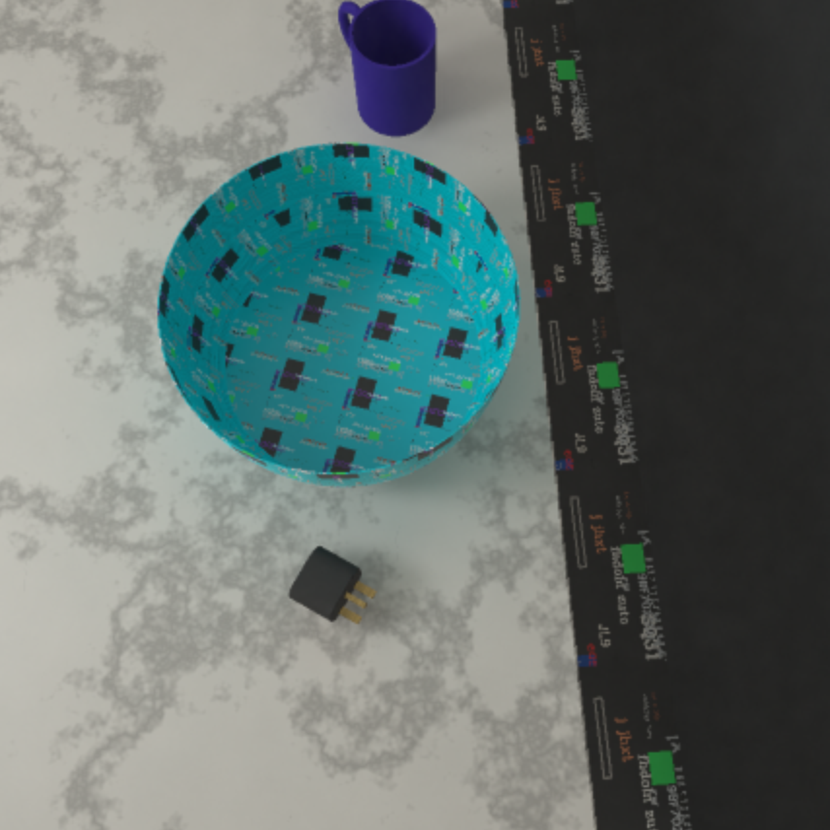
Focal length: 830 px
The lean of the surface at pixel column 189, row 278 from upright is 7 deg.
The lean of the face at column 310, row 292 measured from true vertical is 90 deg.
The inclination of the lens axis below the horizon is 72 deg.
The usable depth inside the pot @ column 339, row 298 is 113 mm.
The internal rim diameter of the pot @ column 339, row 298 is 255 mm.
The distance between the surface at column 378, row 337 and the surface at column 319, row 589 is 222 mm.
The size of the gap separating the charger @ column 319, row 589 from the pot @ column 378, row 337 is 45 mm.
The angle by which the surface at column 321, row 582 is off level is 0 deg.
